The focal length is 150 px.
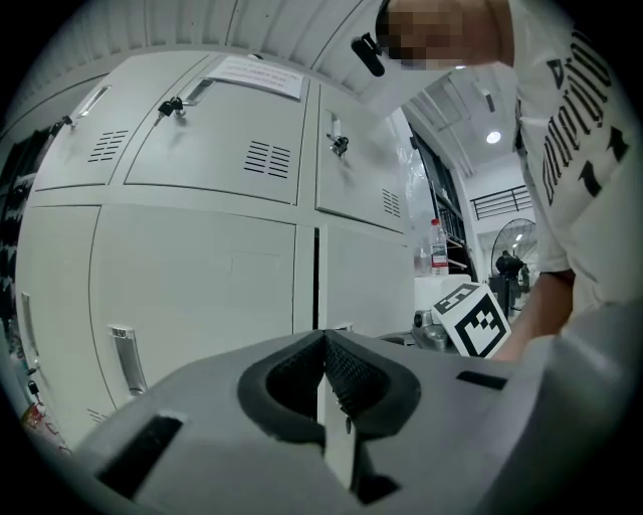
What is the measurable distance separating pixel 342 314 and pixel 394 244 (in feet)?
0.666

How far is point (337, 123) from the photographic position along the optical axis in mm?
290

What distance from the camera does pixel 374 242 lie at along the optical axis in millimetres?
297

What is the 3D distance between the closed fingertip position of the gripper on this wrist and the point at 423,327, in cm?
12.8

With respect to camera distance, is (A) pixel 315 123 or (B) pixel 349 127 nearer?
(A) pixel 315 123

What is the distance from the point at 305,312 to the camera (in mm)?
212

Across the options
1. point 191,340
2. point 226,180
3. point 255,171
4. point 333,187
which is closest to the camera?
point 191,340

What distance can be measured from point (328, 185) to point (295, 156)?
7.6 cm

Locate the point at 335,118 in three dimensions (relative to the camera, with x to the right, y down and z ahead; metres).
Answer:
(0.033, -0.333, 0.290)

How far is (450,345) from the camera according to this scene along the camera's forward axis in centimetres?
10.9

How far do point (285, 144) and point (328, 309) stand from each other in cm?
28.6

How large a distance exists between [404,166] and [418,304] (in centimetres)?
59.8

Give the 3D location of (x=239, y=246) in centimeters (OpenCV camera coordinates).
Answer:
(-10.4, -1.2, 17.9)

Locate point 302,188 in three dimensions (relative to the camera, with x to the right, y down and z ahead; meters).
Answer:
(-0.030, -0.109, 0.231)

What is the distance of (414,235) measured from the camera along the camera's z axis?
53.1 centimetres

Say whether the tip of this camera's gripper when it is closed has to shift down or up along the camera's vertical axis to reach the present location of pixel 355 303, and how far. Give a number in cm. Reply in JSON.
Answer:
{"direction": "down", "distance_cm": 2.9}

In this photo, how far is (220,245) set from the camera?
0.167m

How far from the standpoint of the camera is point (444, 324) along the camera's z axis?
4.58 inches

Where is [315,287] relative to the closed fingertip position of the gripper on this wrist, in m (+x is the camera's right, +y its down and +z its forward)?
(-0.016, -0.006, 0.118)

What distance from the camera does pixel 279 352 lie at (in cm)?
7.0

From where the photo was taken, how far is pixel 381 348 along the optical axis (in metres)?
0.072

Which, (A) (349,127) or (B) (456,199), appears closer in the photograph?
(A) (349,127)

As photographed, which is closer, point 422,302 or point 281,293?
point 281,293

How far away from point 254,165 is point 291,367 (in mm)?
248

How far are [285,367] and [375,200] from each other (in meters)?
0.336

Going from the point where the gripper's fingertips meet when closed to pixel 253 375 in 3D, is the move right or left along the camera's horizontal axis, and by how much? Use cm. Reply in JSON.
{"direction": "left", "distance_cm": 3.5}

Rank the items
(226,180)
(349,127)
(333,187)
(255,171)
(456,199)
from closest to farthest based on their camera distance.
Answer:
1. (226,180)
2. (255,171)
3. (333,187)
4. (349,127)
5. (456,199)
